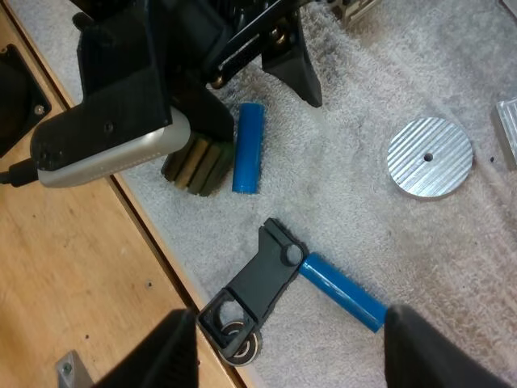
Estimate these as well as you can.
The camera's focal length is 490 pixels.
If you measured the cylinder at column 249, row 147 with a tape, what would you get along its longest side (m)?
0.064m

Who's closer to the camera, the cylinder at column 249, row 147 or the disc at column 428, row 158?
The disc

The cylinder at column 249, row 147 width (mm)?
19mm

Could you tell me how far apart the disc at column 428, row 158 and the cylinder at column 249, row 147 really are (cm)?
12.2cm

